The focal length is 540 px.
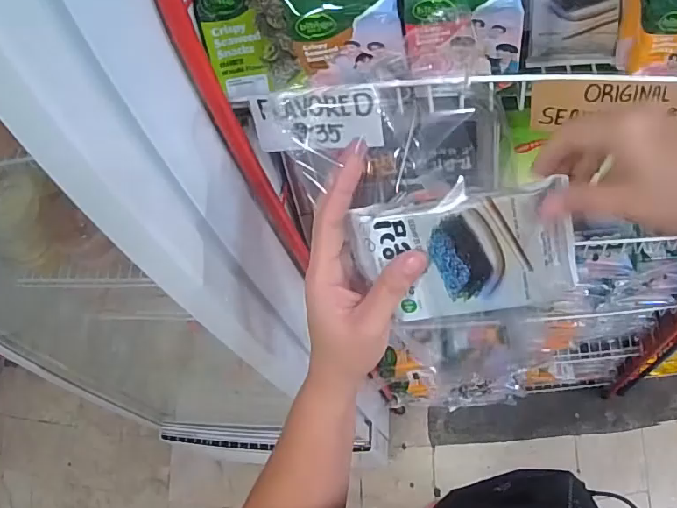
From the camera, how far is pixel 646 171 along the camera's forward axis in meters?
0.238

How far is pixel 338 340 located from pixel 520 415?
1245 millimetres

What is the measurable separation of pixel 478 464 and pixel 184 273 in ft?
4.113

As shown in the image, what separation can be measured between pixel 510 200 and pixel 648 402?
53.13 inches

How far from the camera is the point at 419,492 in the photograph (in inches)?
54.22

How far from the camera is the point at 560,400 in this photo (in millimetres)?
1419

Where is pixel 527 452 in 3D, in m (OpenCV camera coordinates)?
(0.512, 0.565, 1.373)

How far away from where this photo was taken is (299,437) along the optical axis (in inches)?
15.24

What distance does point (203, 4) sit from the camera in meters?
0.393

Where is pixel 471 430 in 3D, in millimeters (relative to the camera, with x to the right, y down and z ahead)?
(361, 502, 1433)

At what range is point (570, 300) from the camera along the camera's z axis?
0.857 m

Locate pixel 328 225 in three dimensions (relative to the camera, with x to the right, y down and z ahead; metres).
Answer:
(-0.007, -0.018, 0.348)

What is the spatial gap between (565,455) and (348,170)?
131.0 centimetres

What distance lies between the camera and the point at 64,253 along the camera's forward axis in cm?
73.3

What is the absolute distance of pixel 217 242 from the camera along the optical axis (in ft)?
1.523

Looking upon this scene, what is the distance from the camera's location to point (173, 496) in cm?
149.0
